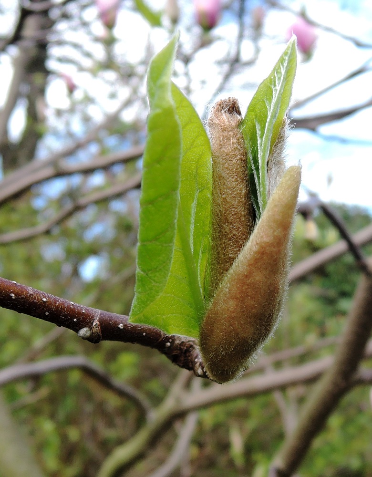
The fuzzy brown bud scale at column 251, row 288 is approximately 9 millimeters in width.
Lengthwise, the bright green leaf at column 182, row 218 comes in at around 41 millimeters.
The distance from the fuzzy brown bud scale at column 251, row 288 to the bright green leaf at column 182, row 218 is 14 millimeters.
